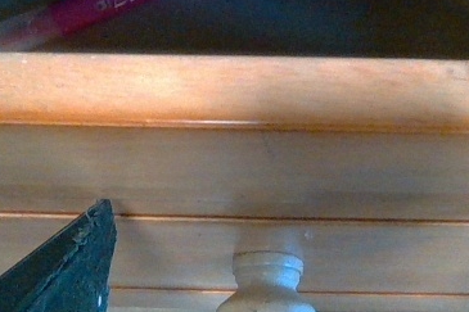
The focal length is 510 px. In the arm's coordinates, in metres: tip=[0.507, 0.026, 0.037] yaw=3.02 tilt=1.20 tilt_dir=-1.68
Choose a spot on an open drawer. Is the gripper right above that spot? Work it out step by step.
Open drawer: at (274, 93)
Where the gripper would land: (314, 212)
Error right in the picture ≈ -0.007 m
Error up in the picture ≈ 0.002 m
Picture right, in the arm's axes = (cos(yaw), sin(yaw)) = (cos(3.02), sin(3.02)) = (-0.993, 0.121)
Picture up, in the arm's axes = (-sin(yaw), cos(yaw)) = (-0.121, -0.993)
Move = error right × picture right + error up × picture up = -0.007 × (-0.993, 0.121) + 0.002 × (-0.121, -0.993) = (0.007, -0.003) m
New position = tip + move = (0.507, 0.026) + (0.007, -0.003) = (0.514, 0.023) m
Distance to move = √(0.007² + (-0.003)²) = 0.008 m
Lined up (within 0.02 m)? 0.008 < 0.02, so yes
